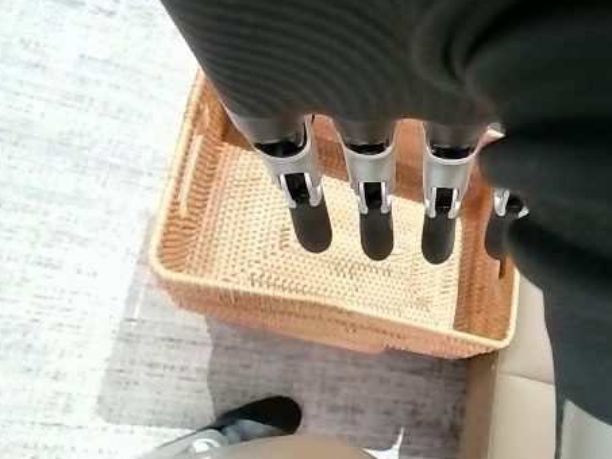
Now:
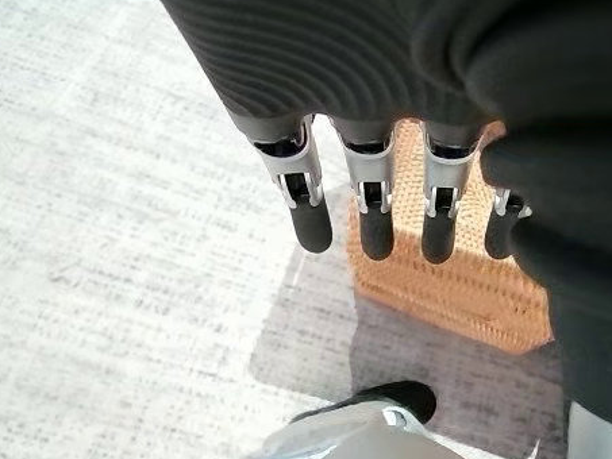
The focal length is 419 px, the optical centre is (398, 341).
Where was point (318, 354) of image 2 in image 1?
[172, 385]
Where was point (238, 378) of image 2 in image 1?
[87, 423]
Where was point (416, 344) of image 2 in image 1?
[277, 359]
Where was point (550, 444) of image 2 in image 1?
[413, 429]
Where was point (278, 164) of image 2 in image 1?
on the gripper
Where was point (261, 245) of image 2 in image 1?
[92, 279]
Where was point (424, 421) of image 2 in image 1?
[292, 432]
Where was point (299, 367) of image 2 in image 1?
[153, 402]
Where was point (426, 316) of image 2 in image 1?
[279, 332]
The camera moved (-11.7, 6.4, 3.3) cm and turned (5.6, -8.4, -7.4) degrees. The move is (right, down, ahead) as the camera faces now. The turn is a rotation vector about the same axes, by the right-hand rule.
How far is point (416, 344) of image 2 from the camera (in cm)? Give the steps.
Same point in image 1: (277, 359)
Lens distortion: small
Corrected for the turn = (277, 359) rotated by (-5.6, 8.4, 7.4) degrees = (337, 388)
Disparity in x = 337 - 416 = -79 px
Pixels from centre = 337 - 398 = -61 px
Depth = (focal length * move right - pixels from centre * move ahead) / disparity = (419 * (-11.7) - (-61) * 3.3) / (-79) = (-4902.3 - (-201.3)) / (-79) = -4701 / (-79) = 59.5 cm
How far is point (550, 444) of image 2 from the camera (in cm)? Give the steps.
Same point in image 1: (413, 429)
Lens distortion: small
Corrected for the turn = (413, 429) rotated by (-5.6, 8.4, 7.4) degrees = (462, 480)
Disparity in x = 462 - 550 = -88 px
Pixels from centre = 462 - 398 = 64 px
Depth = (focal length * move right - pixels from centre * move ahead) / disparity = (419 * (-11.7) - 64 * 3.3) / (-88) = (-4902.3 - 211.2) / (-88) = -5113.5 / (-88) = 58.1 cm
